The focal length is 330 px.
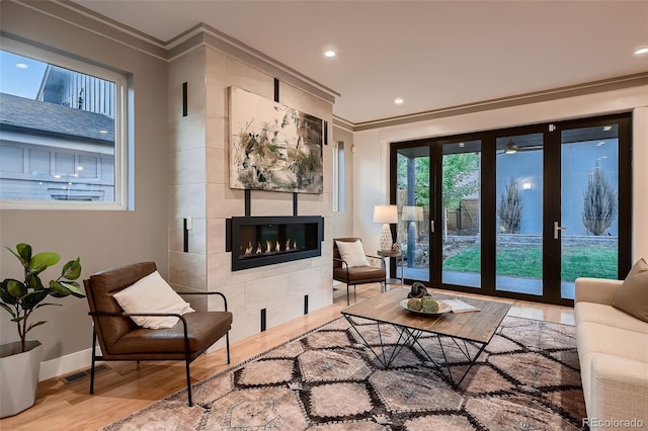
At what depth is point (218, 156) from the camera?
10.1ft

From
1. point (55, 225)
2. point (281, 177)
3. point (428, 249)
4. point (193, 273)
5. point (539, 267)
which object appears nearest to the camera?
point (55, 225)

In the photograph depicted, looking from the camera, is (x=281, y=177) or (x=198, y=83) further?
(x=281, y=177)

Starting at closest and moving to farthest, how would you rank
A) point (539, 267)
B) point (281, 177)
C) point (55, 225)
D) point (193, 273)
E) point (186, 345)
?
point (186, 345)
point (55, 225)
point (193, 273)
point (281, 177)
point (539, 267)

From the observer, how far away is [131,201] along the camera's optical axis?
3.04 meters

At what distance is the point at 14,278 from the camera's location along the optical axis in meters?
2.42

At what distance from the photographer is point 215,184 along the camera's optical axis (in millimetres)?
3033

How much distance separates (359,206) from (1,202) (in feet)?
15.7

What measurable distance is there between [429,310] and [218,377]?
1.70 m

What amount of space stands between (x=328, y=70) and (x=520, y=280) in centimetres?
394

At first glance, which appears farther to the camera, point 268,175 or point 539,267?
point 539,267

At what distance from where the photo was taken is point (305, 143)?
3973mm

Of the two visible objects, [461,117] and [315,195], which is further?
[461,117]

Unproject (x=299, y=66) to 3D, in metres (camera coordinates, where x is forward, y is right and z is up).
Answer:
(3.71, -0.28, 1.67)

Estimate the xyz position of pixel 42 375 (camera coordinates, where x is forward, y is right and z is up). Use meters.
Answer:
(2.47, -2.09, -1.19)

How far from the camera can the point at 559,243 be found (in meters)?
4.49

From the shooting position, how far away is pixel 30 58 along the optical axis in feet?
8.34

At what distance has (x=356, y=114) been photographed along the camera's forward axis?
5.56 metres

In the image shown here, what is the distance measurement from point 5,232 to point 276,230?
2262 mm

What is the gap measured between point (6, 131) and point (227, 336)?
228 cm

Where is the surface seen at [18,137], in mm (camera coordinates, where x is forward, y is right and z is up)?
(2520, -2312, 594)

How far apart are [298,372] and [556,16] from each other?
3.57 m

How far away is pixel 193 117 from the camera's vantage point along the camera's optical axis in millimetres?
3049
